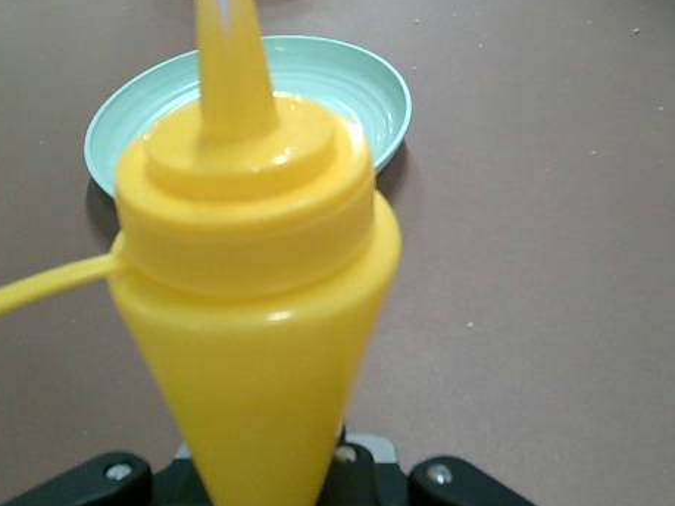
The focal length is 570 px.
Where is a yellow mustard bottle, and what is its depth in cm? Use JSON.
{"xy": [256, 247], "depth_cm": 6.4}
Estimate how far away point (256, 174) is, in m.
0.064
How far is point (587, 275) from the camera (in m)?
0.268
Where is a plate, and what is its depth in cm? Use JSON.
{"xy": [341, 75], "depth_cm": 39.7}
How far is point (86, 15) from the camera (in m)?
0.551
